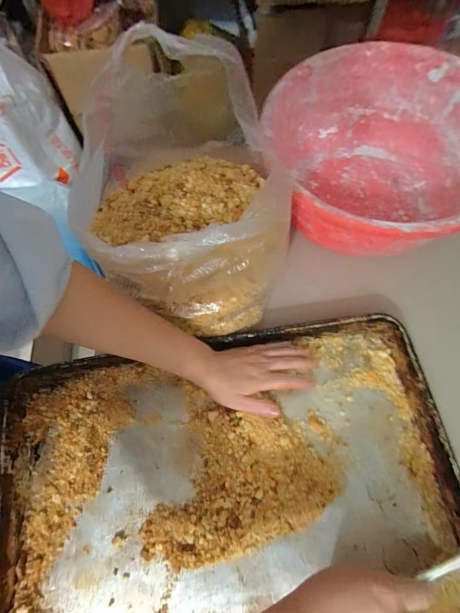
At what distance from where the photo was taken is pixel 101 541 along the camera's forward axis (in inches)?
14.77

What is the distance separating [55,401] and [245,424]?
297 mm

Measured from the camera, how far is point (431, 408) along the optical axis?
0.412 meters

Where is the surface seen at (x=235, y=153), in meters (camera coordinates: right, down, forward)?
(0.007, -0.220, 0.499)

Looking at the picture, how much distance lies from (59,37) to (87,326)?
3.818ft

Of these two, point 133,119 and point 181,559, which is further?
point 133,119

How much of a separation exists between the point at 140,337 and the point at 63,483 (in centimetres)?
25.3

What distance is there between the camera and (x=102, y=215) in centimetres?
50.0

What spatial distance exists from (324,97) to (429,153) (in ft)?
0.746

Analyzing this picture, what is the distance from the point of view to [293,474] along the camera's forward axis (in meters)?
0.407

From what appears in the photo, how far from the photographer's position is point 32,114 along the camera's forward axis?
100.9 centimetres

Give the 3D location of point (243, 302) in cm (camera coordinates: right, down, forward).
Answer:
(1.8, 0.0, 42.5)

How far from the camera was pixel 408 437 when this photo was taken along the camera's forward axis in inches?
16.96

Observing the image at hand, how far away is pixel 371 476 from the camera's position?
40.7cm

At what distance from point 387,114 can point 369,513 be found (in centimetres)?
70.4

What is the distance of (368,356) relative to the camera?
1.585ft

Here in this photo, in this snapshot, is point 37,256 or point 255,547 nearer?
point 37,256

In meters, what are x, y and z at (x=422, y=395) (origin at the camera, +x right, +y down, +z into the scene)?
(0.270, 0.131, 0.426)

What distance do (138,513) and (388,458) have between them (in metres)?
0.361

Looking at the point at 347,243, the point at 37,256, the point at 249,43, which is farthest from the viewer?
the point at 249,43

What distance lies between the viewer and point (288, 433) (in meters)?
0.425

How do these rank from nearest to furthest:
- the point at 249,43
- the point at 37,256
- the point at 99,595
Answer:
the point at 37,256, the point at 99,595, the point at 249,43

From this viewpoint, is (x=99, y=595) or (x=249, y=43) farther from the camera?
(x=249, y=43)
